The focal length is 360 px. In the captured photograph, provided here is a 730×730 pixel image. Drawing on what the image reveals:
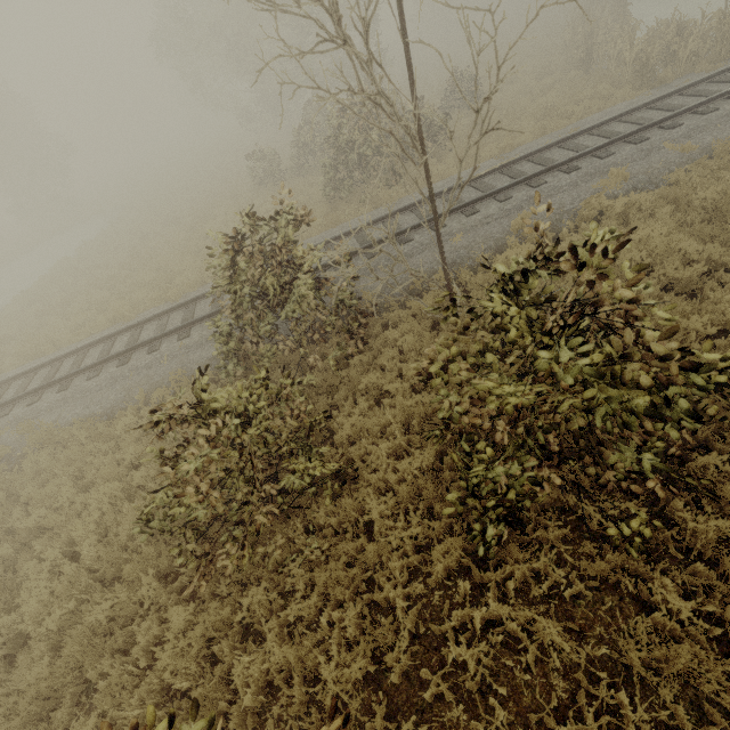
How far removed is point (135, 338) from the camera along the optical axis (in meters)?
11.8

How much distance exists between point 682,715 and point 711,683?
449mm

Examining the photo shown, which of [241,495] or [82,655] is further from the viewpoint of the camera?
[82,655]

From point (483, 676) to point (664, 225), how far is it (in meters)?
9.42

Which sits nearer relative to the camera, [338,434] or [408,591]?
[408,591]

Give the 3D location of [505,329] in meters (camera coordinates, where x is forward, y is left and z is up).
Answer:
(3.31, -1.28, 0.33)

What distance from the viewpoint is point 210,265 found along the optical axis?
6.86 metres

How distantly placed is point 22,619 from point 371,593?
250 inches

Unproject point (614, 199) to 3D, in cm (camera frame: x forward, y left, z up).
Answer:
(943, -644, 429)

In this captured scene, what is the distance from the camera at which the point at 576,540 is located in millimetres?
4848

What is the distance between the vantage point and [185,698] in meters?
4.68

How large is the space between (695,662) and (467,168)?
14330 mm

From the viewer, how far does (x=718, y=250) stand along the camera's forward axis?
7.05 m

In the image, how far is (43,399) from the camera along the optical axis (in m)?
10.9

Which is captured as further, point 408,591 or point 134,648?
point 134,648

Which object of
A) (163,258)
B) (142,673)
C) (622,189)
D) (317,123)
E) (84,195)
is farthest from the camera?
(84,195)

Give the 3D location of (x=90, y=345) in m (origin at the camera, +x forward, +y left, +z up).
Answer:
(12.28, 9.23, 0.67)

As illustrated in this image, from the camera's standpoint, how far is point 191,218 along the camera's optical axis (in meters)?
21.9

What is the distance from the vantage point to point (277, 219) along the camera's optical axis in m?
7.85

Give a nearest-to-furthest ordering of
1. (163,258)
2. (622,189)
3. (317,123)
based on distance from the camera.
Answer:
(622,189) → (163,258) → (317,123)

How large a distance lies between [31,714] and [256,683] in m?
3.32

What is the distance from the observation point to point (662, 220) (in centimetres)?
830
